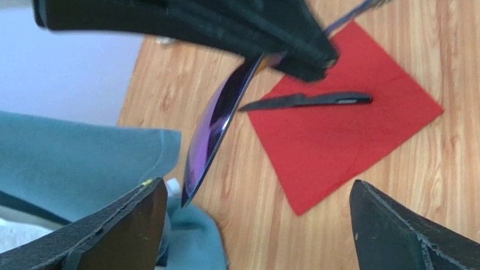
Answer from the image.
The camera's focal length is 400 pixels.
Operator: sideways move needed to align with the black-handled knife @ (296, 100) (cm)?
Robot: right by 4.8 centimeters
Operator: Distance, please: fingertips to the red paper napkin @ (324, 140). Report lengths in cm.
Robot: approximately 35.8 centimeters
Operator: What is the distance between the camera and the black-handled knife @ (296, 100) (cm)?
Robot: approximately 54.8 centimeters
